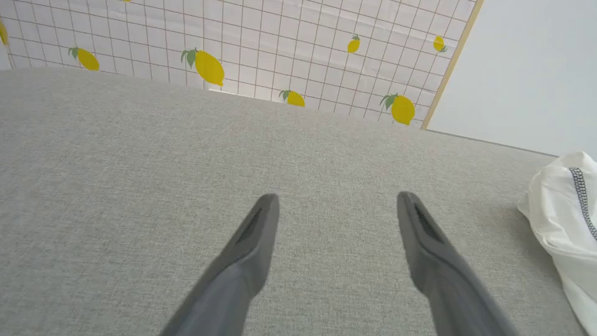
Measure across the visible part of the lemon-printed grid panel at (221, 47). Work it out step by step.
Physical size ≈ 127.7 cm
Edge pixels: (8, 47), (457, 47)
Size in pixels = 457 − 8 = 449 px
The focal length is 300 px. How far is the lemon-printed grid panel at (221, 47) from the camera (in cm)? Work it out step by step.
Depth = focal length × physical size / size in pixels = 300 × 127.7 / 449 = 85.3 cm
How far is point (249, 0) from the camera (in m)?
0.765
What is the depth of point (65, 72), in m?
0.378
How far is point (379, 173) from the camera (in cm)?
31.4
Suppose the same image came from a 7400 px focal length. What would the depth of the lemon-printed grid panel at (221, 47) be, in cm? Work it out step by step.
Depth = focal length × physical size / size in pixels = 7400 × 127.7 / 449 = 2104.6 cm
